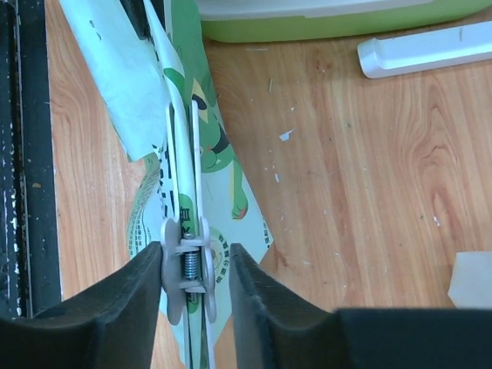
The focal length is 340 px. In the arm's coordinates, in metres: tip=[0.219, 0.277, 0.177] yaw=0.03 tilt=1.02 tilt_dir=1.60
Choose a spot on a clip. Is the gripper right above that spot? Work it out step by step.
Clip: at (188, 266)
Where the gripper would land: (195, 251)
Gap right in the image ≈ -0.002 m
Gap up in the image ≈ -0.006 m
Image right, in the arm's axes = (cos(yaw), sin(yaw)) = (cos(0.03), sin(0.03)) = (1.000, 0.030)
Image up, in the arm's axes = (-sin(yaw), cos(yaw)) = (-0.030, 1.000)
Move = gap right × image right + gap up × image up = -0.002 × (1.000, 0.030) + (-0.006) × (-0.030, 1.000) = (-0.002, -0.006) m
New position = tip + move = (0.219, 0.277) + (-0.002, -0.006) = (0.217, 0.271) m
Distance to move = √((-0.002)² + (-0.006)²) = 0.006 m
Lined up (within 0.02 m)? 0.006 < 0.02, so yes
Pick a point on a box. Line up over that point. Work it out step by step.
Box: at (326, 22)
Where the gripper would land: (195, 251)
Gap right in the image ≈ 0.107 m
Gap up in the image ≈ 0.196 m
Image right, in the arm's axes = (cos(yaw), sin(yaw)) = (cos(0.03), sin(0.03)) = (1.000, 0.030)
Image up, in the arm's axes = (-sin(yaw), cos(yaw)) = (-0.030, 1.000)
Move = gap right × image right + gap up × image up = 0.107 × (1.000, 0.030) + 0.196 × (-0.030, 1.000) = (0.101, 0.199) m
New position = tip + move = (0.219, 0.277) + (0.101, 0.199) = (0.320, 0.476) m
Distance to move = √(0.101² + 0.199²) = 0.223 m
Lined up before the move (within 0.02 m)? 0.223 ≥ 0.02, so no
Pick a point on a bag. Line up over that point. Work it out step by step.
Bag: at (222, 174)
Where the gripper would land: (195, 251)
Gap right in the image ≈ 0.013 m
Gap up in the image ≈ 0.044 m
Image right, in the arm's axes = (cos(yaw), sin(yaw)) = (cos(0.03), sin(0.03)) = (1.000, 0.030)
Image up, in the arm's axes = (-sin(yaw), cos(yaw)) = (-0.030, 1.000)
Move = gap right × image right + gap up × image up = 0.013 × (1.000, 0.030) + 0.044 × (-0.030, 1.000) = (0.012, 0.044) m
New position = tip + move = (0.219, 0.277) + (0.012, 0.044) = (0.231, 0.321) m
Distance to move = √(0.012² + 0.044²) = 0.046 m
Lined up before the move (within 0.02 m)? 0.046 ≥ 0.02, so no
